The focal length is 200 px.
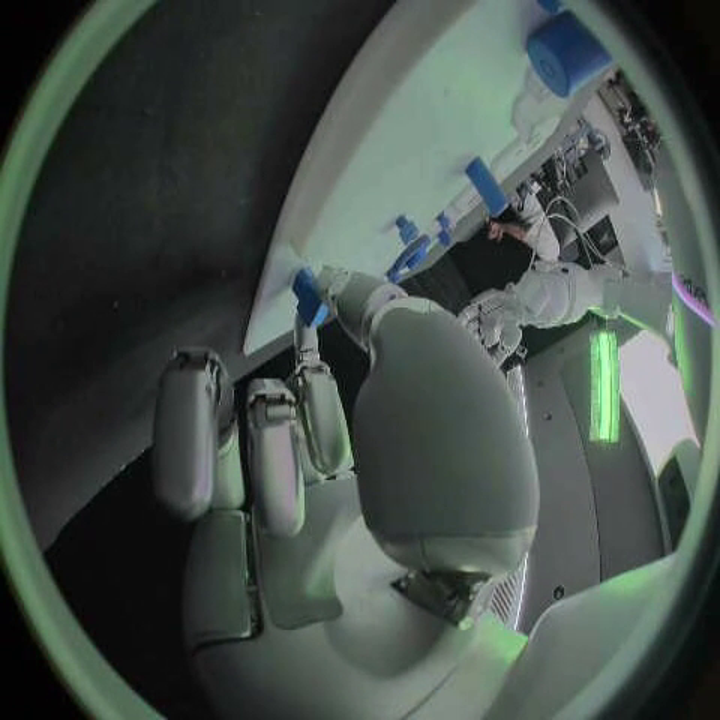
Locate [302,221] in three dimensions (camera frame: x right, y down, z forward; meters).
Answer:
(-0.022, -0.048, 0.077)

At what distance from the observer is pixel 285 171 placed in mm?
64

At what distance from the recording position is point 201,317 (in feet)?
0.311

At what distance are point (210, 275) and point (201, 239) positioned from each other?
0.021m

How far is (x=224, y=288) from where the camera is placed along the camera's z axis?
93 millimetres

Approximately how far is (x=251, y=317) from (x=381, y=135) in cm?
12.0

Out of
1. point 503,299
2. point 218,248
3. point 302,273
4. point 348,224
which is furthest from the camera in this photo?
point 503,299

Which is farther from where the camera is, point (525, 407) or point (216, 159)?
point (525, 407)

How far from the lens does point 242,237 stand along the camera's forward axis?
7.6cm

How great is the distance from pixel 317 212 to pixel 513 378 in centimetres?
294.6

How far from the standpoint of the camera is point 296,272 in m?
0.123

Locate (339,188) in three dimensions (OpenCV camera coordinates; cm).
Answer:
(-0.6, -5.2, 6.6)

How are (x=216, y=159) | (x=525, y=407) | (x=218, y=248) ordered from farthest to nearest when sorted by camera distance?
(x=525, y=407) → (x=218, y=248) → (x=216, y=159)

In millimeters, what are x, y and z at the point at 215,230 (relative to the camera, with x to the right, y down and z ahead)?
(-55, -41, 62)

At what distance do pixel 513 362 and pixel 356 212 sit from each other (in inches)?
120.65

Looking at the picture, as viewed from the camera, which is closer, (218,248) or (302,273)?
(218,248)

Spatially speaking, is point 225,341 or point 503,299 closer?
point 225,341

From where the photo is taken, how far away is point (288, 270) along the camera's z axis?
0.115 m

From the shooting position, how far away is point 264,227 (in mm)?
81

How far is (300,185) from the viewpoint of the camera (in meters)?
0.069

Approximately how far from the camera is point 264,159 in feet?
0.177

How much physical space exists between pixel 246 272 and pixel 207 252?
1.20 inches

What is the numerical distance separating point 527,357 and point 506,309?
2643mm
